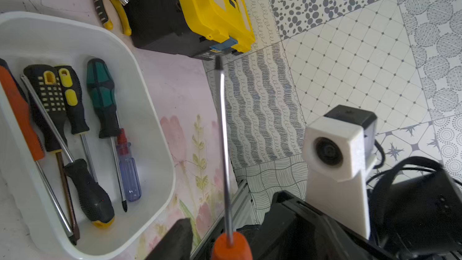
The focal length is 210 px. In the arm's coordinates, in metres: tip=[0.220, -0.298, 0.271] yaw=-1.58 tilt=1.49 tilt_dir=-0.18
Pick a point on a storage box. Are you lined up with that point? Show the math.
Storage box: at (56, 39)
Spot straight below the gripper: below the picture
Offset right in the picture: about -0.111 m
Offset up in the picture: about 0.203 m
Picture right, in the arm's axes = (cos(yaw), sin(yaw)) = (cos(-1.58), sin(-1.58)) = (-0.009, -1.000)
Picture up, in the arm's axes = (-sin(yaw), cos(yaw)) = (1.000, -0.009)
Move = offset right * picture right + offset up * picture up = -0.111 * (-0.009, -1.000) + 0.203 * (1.000, -0.009) = (0.204, 0.109) m
Target = tip + move = (0.220, -0.298) + (0.204, 0.109) = (0.424, -0.189) m
Distance to move = sqrt(0.204^2 + 0.109^2) = 0.231 m
Lined up (within 0.02 m)? 0.231 >= 0.02, so no
